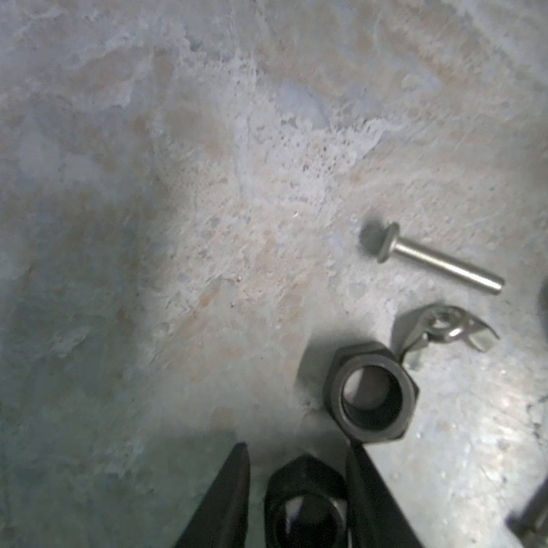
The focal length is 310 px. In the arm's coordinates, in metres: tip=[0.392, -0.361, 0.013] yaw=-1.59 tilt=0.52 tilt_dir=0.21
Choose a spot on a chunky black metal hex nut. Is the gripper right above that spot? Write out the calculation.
Chunky black metal hex nut: at (306, 507)
Spot straight below the gripper: (295, 450)
Offset right in the image ≈ 0.004 m
Offset up in the image ≈ -0.011 m
Image right, in the arm's axes = (cos(yaw), sin(yaw)) = (cos(-1.59), sin(-1.59)) = (-0.019, -1.000)
Image up, in the arm's axes = (-sin(yaw), cos(yaw)) = (1.000, -0.019)
Move = offset right · image right + offset up · image up = 0.004 · (-0.019, -1.000) + (-0.011) · (1.000, -0.019) = (-0.011, -0.004) m
Goal = tip + move = (0.392, -0.361) + (-0.011, -0.004) = (0.381, -0.365) m
Length of the move = √((-0.011)² + (-0.004)²) = 0.012 m
Lined up (within 0.02 m)? 0.012 < 0.02, so yes
